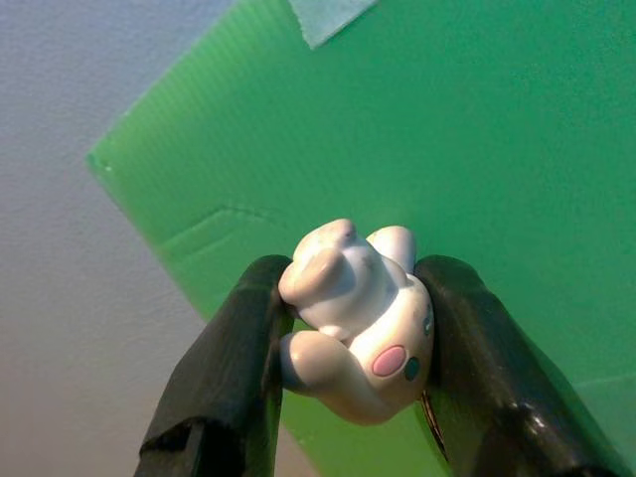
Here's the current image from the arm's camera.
what's the gap in depth from point (515, 345) to point (122, 281)
[millimetres] Leave out the unit. 95
I want the one farther from the camera, point (586, 286) or point (491, 354). point (586, 286)
What's the depth of point (262, 175) in this frame (millimetres)? Leave out the unit. 111
Please determine how far apart point (262, 175) and point (23, 52) are. [millimetres] Leave out the unit. 89
What's the depth of point (267, 232) in this frame (millimetres)? Leave out the unit. 118
Point (23, 52) — depth (millimetres)? Leave out the unit. 127
Measure point (122, 281) to point (491, 354), straight line. [millimetres] Leave out the unit. 141
